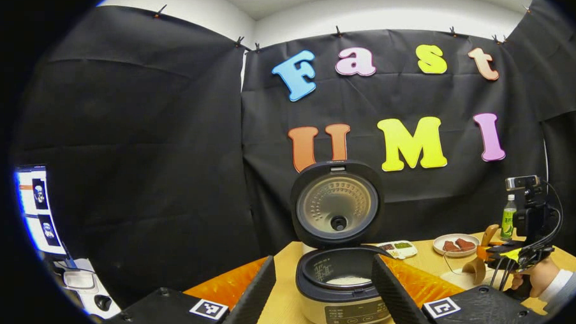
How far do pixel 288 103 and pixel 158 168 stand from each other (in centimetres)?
78.1

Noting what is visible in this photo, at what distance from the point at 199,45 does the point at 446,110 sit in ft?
4.551

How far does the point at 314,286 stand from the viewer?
309 mm

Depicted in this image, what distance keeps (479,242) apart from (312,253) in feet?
2.216

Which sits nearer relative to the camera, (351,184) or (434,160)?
(351,184)

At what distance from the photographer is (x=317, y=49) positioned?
107.0cm

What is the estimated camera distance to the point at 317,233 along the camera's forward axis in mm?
472

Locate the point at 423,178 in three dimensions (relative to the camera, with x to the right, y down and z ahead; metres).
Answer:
(0.666, 0.087, 0.840)

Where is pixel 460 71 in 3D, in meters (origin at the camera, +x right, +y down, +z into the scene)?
(0.949, -0.634, 0.744)

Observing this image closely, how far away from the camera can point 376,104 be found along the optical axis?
0.966 metres

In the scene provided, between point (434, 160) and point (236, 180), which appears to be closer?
point (434, 160)

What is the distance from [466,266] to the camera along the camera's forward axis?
312mm

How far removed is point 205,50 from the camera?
88.9 centimetres

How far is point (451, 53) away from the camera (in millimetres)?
761

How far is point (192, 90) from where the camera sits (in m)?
0.863

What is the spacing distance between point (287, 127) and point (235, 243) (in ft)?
2.542

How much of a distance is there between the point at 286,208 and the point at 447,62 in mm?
1367

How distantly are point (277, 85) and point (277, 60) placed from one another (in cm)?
20.7

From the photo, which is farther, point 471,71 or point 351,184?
point 471,71

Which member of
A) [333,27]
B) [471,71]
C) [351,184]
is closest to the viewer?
[351,184]

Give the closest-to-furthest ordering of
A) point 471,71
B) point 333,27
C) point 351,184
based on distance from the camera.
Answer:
1. point 351,184
2. point 471,71
3. point 333,27

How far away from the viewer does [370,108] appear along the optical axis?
0.975 metres

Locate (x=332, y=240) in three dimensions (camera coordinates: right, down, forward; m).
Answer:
(0.106, 0.223, 0.466)
